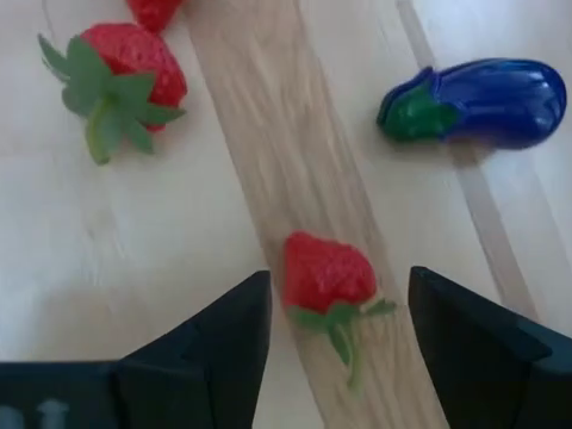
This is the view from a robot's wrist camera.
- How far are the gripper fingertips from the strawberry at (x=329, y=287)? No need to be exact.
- Approx. 6 millimeters.
